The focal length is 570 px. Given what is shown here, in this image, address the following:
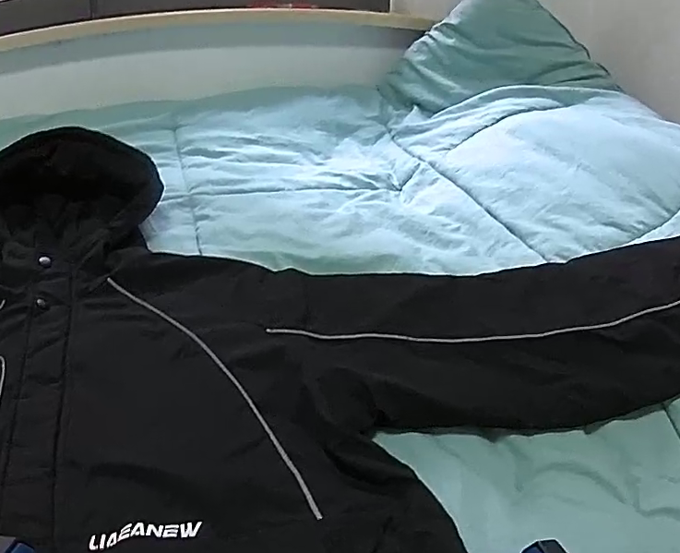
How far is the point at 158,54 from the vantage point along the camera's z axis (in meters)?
0.966

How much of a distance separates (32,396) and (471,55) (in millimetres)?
878

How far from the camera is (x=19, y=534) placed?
293mm

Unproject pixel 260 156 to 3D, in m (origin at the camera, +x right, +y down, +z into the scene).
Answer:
(-0.124, -0.197, 0.906)

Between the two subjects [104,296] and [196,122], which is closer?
[104,296]

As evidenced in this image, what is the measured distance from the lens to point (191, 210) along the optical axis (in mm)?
753

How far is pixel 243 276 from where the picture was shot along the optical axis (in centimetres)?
58.8

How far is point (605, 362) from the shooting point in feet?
1.517

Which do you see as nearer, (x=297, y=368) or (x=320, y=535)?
(x=320, y=535)

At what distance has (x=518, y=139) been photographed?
0.776 m

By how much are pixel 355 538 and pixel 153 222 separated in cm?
52.9

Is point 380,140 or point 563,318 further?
point 380,140

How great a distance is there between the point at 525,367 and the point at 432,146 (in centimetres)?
50.3

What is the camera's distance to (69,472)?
1.134 ft

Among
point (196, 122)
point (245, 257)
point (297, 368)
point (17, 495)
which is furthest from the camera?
point (196, 122)

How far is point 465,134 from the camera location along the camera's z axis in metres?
0.854

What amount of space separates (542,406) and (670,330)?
0.149 meters

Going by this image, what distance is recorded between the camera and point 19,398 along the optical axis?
409 millimetres

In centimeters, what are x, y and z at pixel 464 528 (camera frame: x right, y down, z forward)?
(8.6, 16.2, 34.2)

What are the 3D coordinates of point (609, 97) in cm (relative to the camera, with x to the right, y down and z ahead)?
(42.2, -29.4, 79.2)

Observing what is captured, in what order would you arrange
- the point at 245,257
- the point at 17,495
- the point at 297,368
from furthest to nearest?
the point at 245,257
the point at 297,368
the point at 17,495

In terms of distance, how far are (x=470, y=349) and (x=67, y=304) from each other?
394 millimetres

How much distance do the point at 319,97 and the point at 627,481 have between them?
842 mm
